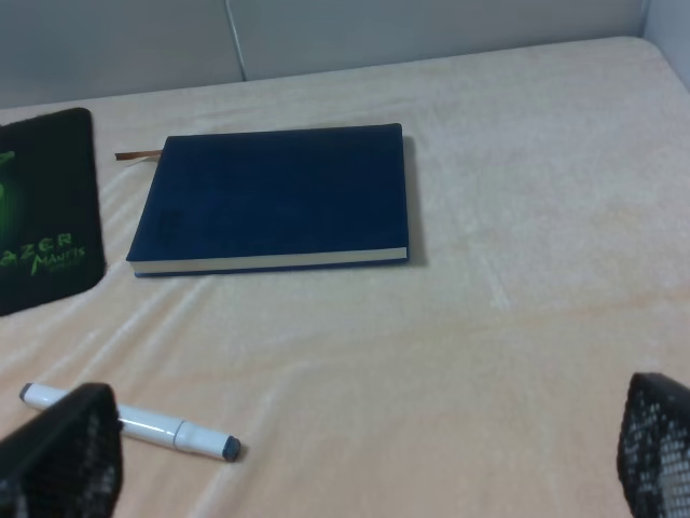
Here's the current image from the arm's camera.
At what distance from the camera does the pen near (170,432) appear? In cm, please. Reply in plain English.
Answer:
39.2 cm, roughly.
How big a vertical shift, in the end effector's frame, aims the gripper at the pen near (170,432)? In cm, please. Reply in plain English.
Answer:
17.1 cm down in the tool frame.
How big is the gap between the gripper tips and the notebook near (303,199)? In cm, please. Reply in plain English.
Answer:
That's about 41.0 cm.
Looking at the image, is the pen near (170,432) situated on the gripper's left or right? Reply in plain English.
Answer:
Left.
